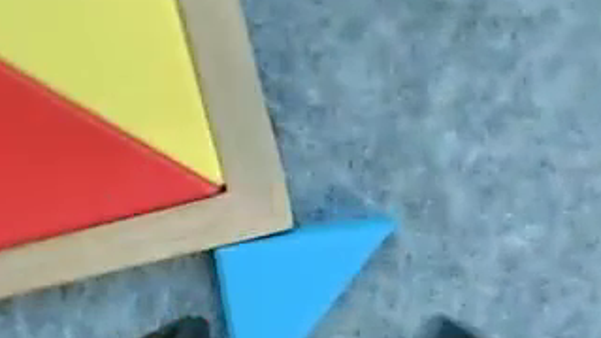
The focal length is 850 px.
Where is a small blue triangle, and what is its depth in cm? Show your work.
Location: (283, 282)
Edge pixels: (234, 246), (323, 316)
Size in pixels = √((323 - 234)² + (316 - 246)²) = 113 px
True size ≈ 2.1 cm
Distance from the camera = focal length × true size / size in pixels = 850 × 2.1 / 113 = 15.8 cm
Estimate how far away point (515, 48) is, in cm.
15.5
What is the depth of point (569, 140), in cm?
15.8
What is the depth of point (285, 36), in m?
0.16
